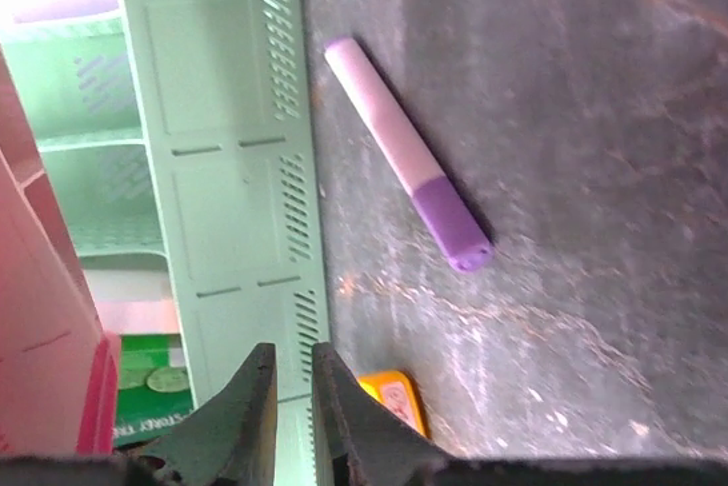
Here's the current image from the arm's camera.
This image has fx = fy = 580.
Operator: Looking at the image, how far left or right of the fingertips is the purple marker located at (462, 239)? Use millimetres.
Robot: right by 47 mm
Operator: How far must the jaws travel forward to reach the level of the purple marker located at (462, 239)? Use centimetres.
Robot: 3.2 cm
